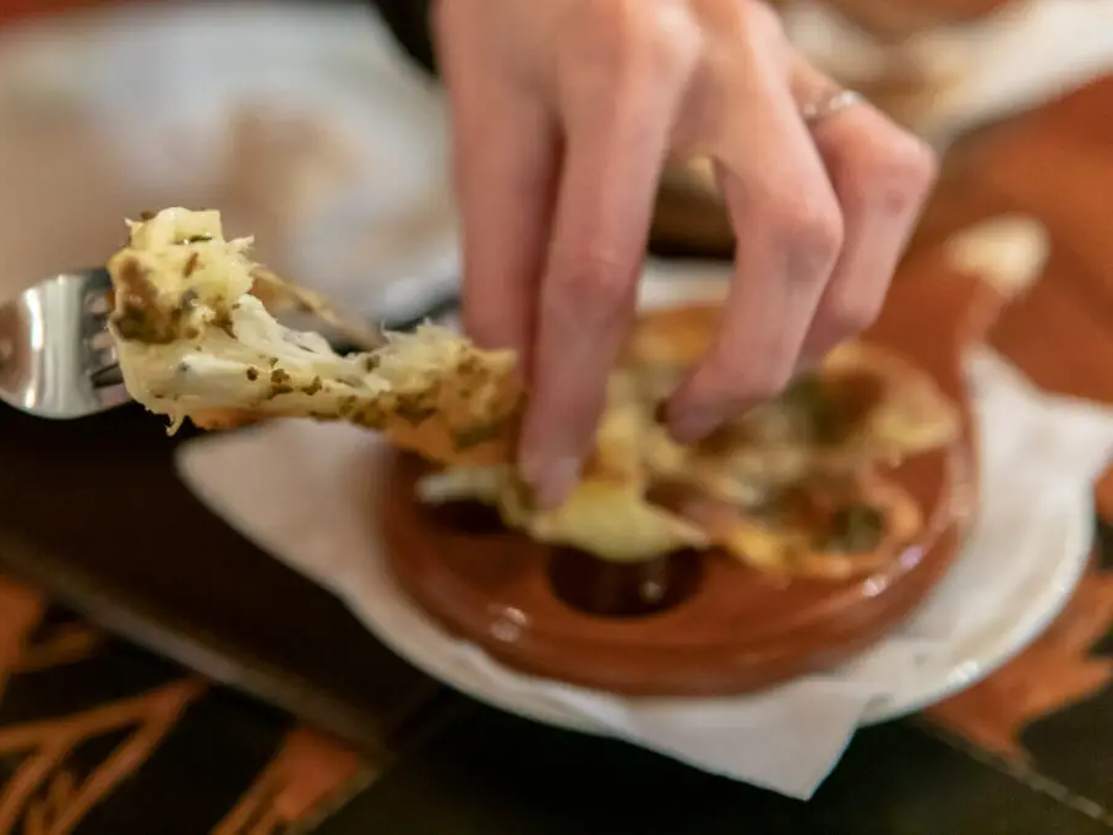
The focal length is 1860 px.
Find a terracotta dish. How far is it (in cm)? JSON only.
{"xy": [697, 589], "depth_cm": 43.0}
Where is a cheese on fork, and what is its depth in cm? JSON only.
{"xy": [288, 370], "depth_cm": 37.3}
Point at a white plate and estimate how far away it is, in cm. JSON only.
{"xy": [911, 658], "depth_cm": 41.8}
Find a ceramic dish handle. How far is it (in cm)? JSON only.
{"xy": [971, 278], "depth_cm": 51.4}
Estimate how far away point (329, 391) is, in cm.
38.5
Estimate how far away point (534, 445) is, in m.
0.42
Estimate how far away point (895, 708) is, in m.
0.40
